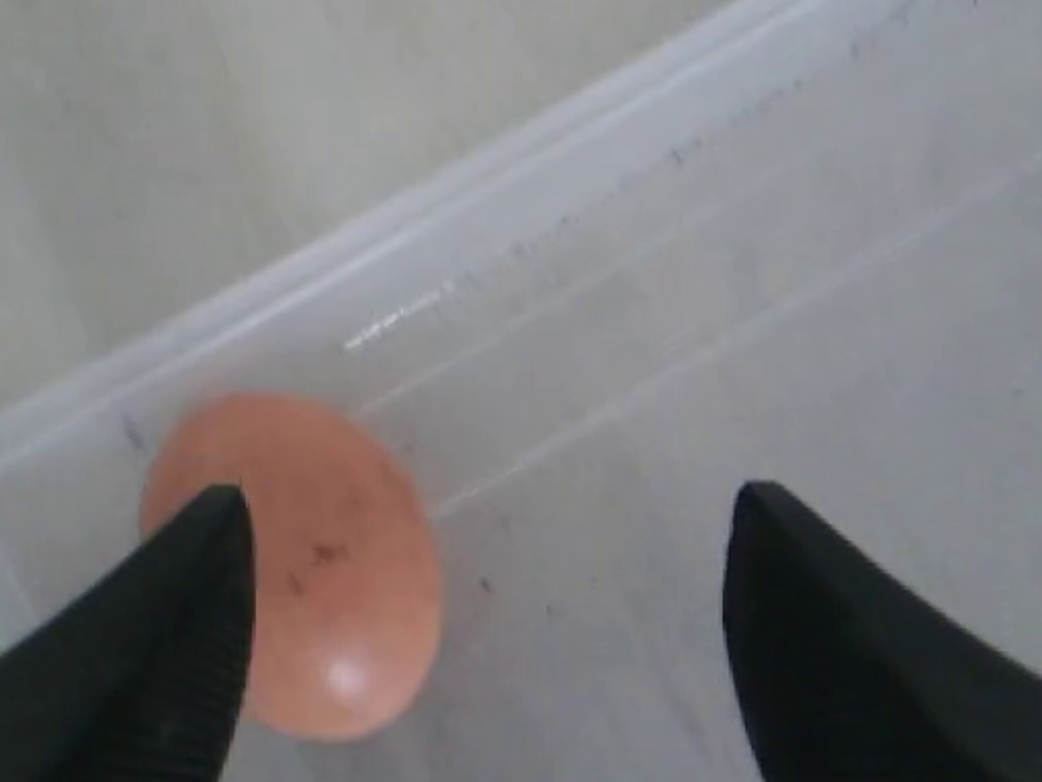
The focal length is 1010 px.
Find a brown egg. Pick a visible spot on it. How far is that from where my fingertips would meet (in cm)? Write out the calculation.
Where the fingertips would meet: at (494, 554), depth ≈ 12.0 cm
Brown egg: at (349, 574), depth ≈ 14.3 cm
Forward = object depth - fingertip depth = 14.3 - 12.0 = 2.3 cm
Right of the fingertips ≈ -2.1 cm
Down from the fingertips ≈ 0.9 cm
Straight-line distance = √(forward² + right² + down²) = √(2.3² + (-2.1)² + 0.9²) = 3.2 cm
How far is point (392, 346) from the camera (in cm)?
19.2
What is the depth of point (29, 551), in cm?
18.7
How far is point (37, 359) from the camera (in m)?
0.193
